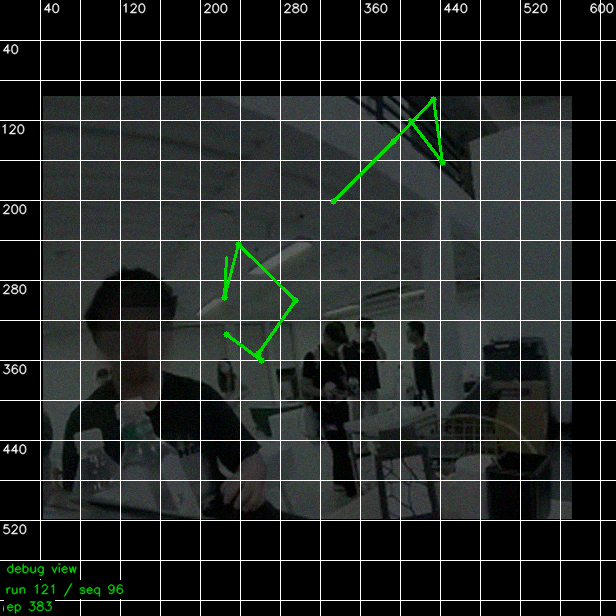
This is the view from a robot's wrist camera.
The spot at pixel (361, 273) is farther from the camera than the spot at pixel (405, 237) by 4.5 feet.
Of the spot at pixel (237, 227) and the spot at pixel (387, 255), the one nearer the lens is the spot at pixel (237, 227).
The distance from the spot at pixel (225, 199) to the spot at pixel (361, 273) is 8.5 feet.
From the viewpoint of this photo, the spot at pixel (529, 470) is 1.1 feet away.
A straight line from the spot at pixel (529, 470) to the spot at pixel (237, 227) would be 11.2 feet long.
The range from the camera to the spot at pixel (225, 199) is 8.9 feet.
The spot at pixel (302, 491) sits 8.4 feet from the camera.
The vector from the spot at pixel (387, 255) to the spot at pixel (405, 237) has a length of 2.5 feet.
